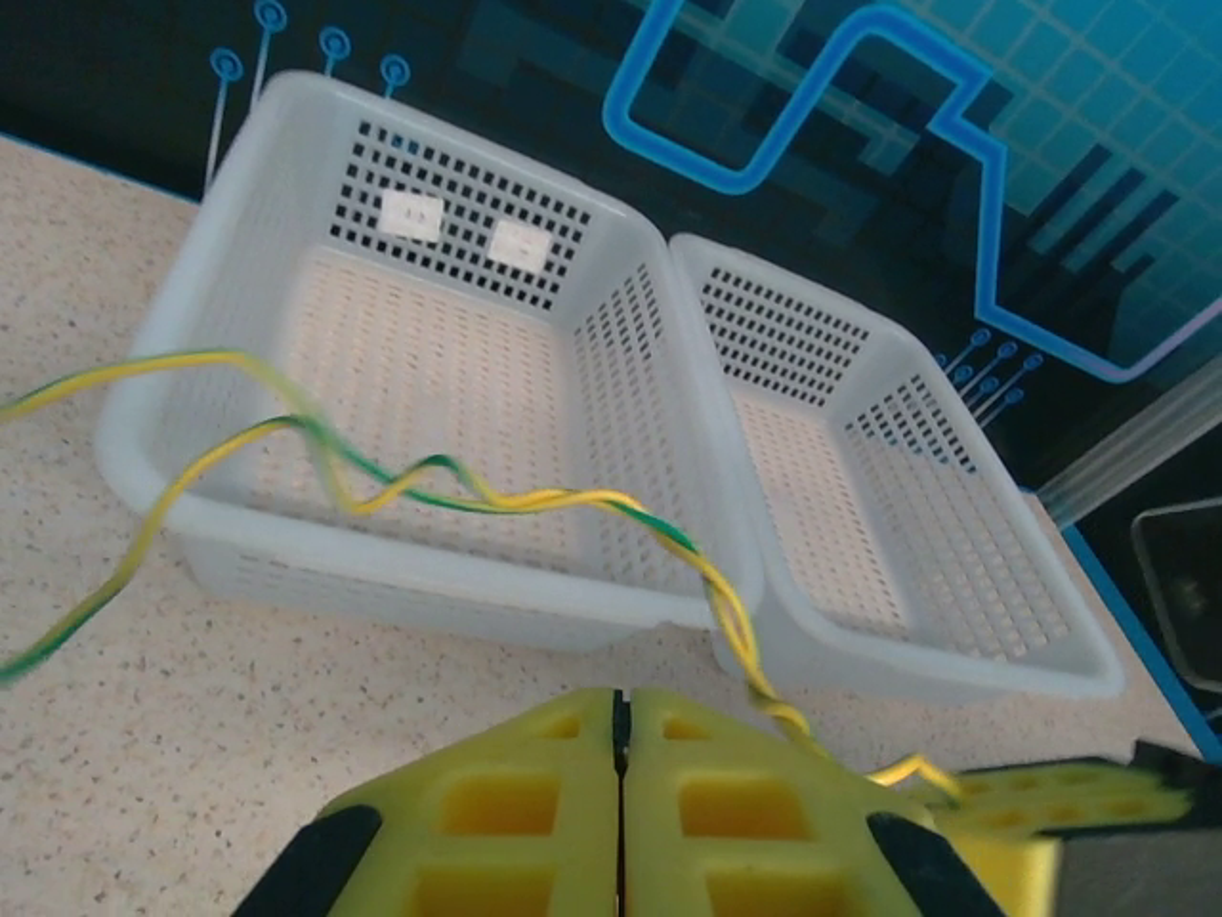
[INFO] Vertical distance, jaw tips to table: 23.7 cm.
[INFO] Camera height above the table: 31.6 cm.
